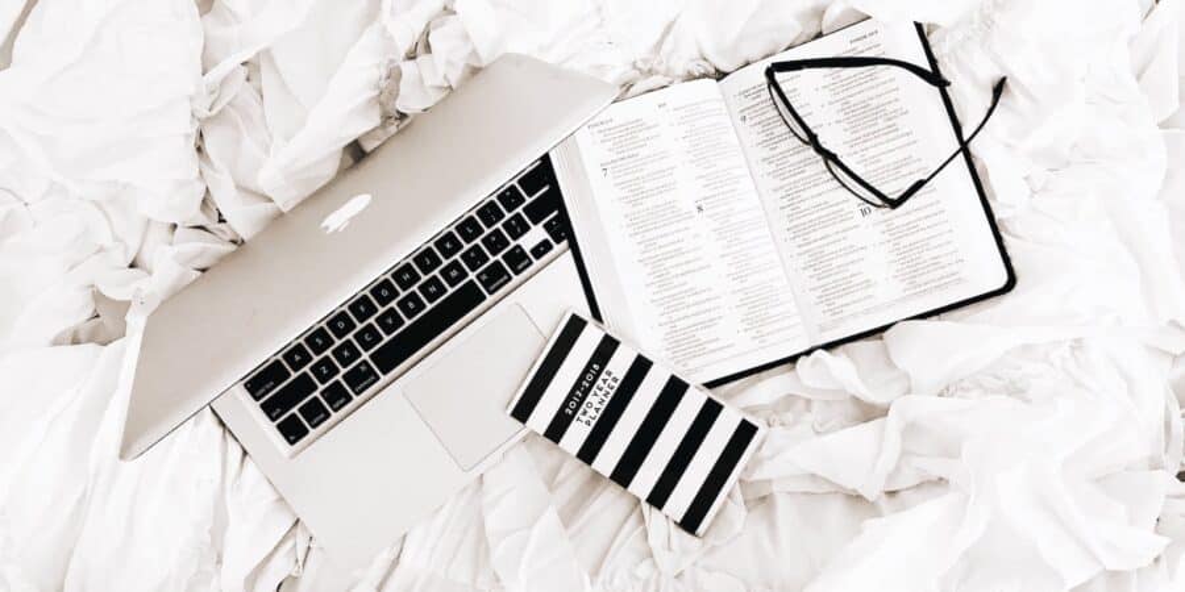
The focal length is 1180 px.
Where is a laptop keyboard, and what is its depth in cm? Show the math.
Position in the image: (411, 304)
Edges: (266, 415), (558, 191)
Apparent size = sqrt((558 - 266)^2 + (415 - 191)^2) = 368 px
Real size: about 24.8 cm
Distance from the camera = focal length * real size / apparent size = 1180 * 24.8 / 368 = 79.5 cm
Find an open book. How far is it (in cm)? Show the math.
Position in the image: (774, 213)
Edges: (573, 241), (980, 186)
Apparent size = sqrt((980 - 573)^2 + (241 - 186)^2) = 411 px
Real size: about 28.8 cm
Distance from the camera = focal length * real size / apparent size = 1180 * 28.8 / 411 = 82.7 cm
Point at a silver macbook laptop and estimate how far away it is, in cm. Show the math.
Position in the image: (386, 312)
Edges: (256, 462), (591, 79)
Apparent size = sqrt((591 - 256)^2 + (462 - 79)^2) = 509 px
Real size: about 33.9 cm
Distance from the camera = focal length * real size / apparent size = 1180 * 33.9 / 509 = 78.6 cm
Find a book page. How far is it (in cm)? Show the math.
Position in the image: (890, 157)
Edges: (806, 44), (914, 315)
Apparent size = sqrt((914 - 806)^2 + (315 - 44)^2) = 292 px
Real size: about 20.3 cm
Distance from the camera = focal length * real size / apparent size = 1180 * 20.3 / 292 = 82.0 cm
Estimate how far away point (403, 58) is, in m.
0.815
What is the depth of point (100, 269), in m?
0.792
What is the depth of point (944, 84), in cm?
80.4
